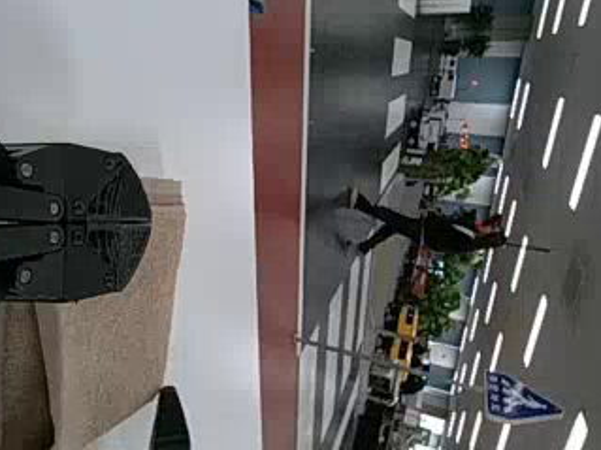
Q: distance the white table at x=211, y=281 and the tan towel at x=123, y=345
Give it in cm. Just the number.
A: 17.4
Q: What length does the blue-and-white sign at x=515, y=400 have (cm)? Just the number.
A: 51.5
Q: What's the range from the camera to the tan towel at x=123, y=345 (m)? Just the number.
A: 0.305
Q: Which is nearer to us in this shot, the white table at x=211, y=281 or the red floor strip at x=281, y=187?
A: white table
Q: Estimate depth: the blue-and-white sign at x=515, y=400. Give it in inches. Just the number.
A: 112.7
